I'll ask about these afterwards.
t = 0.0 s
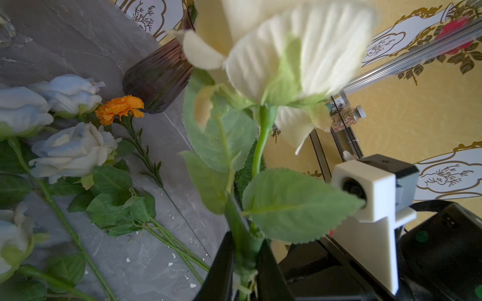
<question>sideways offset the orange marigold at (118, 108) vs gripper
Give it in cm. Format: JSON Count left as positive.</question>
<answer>{"left_cm": 21.1}</answer>
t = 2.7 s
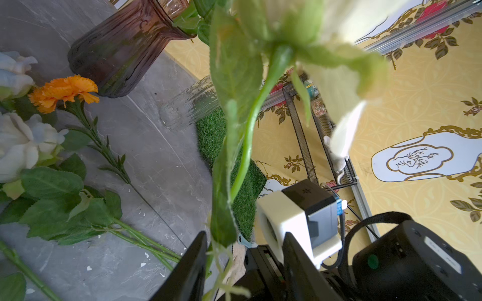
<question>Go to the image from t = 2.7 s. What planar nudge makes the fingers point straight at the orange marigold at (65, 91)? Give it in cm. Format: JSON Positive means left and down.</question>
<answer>{"left_cm": 25.0, "down_cm": -4.6}</answer>
